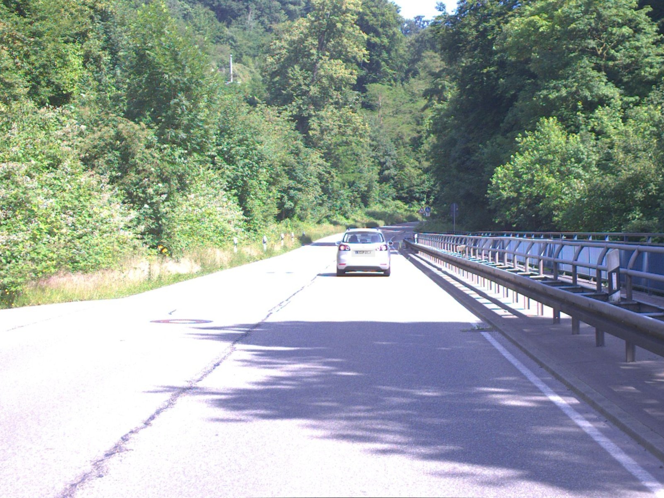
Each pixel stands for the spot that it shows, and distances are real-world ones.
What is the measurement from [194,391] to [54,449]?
3146 millimetres

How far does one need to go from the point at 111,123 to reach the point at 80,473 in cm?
4000

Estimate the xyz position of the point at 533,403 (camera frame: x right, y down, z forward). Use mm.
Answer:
(1572, 1191, 11046)

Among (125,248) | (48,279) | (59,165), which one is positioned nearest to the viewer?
(48,279)

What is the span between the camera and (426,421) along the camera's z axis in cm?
990

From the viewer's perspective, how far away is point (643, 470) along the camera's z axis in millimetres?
7806

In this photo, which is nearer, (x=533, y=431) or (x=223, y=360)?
(x=533, y=431)

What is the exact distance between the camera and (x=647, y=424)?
9.75m

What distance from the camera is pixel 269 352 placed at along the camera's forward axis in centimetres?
1560

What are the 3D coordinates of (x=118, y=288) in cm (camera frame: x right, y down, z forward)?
(-476, 87, 3188)

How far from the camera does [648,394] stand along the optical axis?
10899 mm

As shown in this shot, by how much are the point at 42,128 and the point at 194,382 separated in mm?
28770

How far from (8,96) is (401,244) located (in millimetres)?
15431

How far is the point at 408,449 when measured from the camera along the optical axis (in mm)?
8751

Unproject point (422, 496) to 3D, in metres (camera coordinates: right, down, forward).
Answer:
(0.45, 1.21, 7.01)

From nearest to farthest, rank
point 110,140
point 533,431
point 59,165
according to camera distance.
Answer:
point 533,431 → point 59,165 → point 110,140

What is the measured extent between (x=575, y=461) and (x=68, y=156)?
1257 inches

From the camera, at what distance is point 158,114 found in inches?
1800

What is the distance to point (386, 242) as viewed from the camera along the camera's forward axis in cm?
4436

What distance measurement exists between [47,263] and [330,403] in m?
19.1

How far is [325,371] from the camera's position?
13.4 meters

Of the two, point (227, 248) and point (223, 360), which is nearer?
point (223, 360)

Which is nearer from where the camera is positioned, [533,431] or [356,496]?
[356,496]
